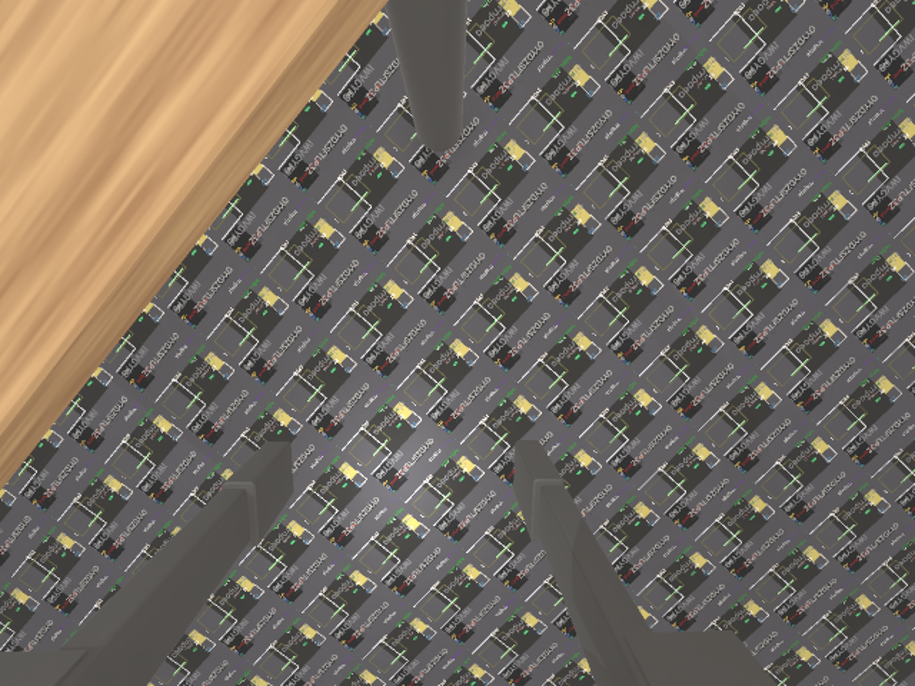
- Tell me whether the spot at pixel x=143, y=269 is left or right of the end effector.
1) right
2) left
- 2
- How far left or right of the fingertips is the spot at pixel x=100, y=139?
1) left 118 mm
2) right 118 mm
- 1
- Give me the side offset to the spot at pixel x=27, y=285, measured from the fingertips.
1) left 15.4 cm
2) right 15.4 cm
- 1
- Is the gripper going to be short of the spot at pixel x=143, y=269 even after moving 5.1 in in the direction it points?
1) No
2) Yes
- 1
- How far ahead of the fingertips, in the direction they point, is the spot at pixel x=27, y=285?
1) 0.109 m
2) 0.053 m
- 2
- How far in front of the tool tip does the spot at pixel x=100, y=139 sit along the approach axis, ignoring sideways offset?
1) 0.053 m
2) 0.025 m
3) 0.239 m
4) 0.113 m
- 1
